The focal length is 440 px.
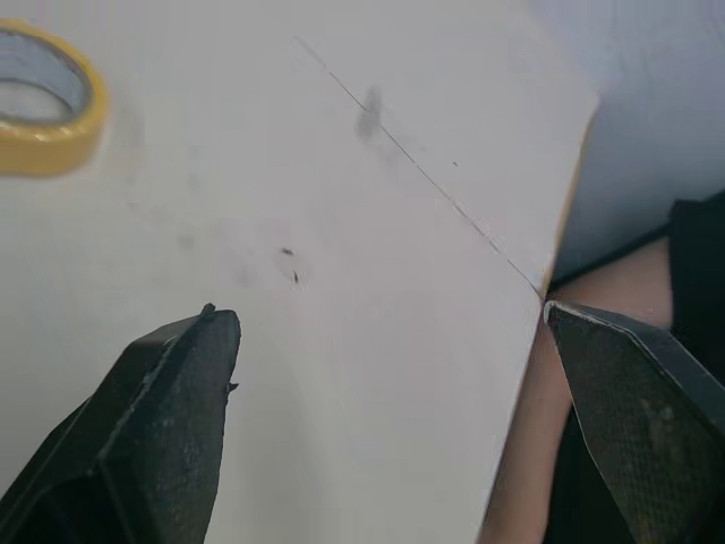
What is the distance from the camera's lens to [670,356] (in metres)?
0.07

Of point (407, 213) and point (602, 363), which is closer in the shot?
point (602, 363)

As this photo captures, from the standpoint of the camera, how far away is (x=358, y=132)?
0.829 feet

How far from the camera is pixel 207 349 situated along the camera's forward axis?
8.1cm

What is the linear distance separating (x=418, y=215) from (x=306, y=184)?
72 millimetres

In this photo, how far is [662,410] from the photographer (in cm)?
6.4

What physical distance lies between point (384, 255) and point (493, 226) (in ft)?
0.35

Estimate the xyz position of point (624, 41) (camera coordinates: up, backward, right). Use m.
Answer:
(0.290, -0.545, 0.326)

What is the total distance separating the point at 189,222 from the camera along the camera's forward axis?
0.555 feet

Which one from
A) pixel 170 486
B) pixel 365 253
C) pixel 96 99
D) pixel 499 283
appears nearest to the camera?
pixel 170 486

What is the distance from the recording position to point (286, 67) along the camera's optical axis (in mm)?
239

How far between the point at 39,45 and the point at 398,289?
166 millimetres

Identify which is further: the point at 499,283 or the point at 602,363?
the point at 499,283

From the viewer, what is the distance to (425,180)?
271 millimetres

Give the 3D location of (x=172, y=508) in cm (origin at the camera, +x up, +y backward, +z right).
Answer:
(-3.3, -6.4, -2.7)

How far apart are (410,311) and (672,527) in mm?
157

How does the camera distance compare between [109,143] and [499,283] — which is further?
[499,283]

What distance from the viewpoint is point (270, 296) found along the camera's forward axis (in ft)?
0.58

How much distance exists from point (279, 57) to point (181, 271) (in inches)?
5.63

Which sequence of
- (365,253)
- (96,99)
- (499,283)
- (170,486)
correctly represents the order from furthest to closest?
(499,283) → (365,253) → (96,99) → (170,486)

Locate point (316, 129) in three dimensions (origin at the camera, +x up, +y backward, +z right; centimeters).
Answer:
(7.6, -23.3, -2.4)

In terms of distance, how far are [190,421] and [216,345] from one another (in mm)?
18

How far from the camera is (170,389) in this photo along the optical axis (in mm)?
64
